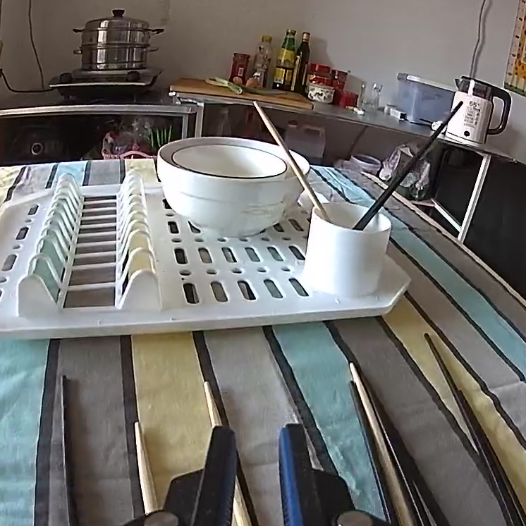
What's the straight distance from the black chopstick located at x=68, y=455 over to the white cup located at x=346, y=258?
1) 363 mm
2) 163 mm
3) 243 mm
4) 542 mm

3) 243 mm

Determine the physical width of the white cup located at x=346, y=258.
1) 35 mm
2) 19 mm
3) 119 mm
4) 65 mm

4) 65 mm

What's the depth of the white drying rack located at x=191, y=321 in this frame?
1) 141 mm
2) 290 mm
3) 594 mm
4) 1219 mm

2) 290 mm

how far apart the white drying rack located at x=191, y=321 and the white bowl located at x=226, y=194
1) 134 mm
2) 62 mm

1) 134 mm

